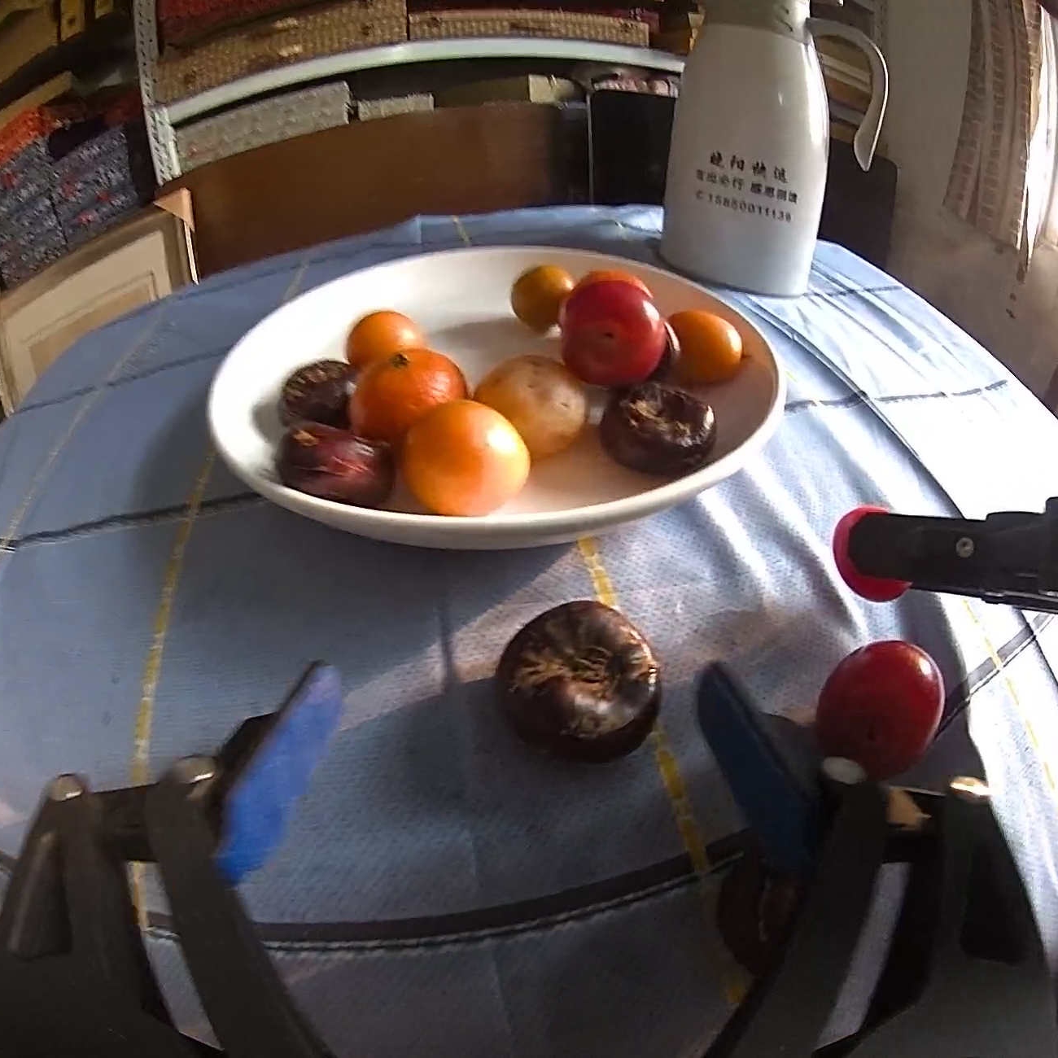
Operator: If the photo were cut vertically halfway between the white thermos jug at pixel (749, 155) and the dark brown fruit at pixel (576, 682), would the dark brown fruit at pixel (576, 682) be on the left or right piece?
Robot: left
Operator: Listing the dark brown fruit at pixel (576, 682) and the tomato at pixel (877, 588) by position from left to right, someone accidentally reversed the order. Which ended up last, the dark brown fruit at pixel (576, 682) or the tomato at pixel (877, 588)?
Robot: the dark brown fruit
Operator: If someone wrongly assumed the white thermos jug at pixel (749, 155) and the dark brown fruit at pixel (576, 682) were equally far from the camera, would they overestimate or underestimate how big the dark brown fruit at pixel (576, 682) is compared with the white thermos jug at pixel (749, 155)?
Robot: overestimate
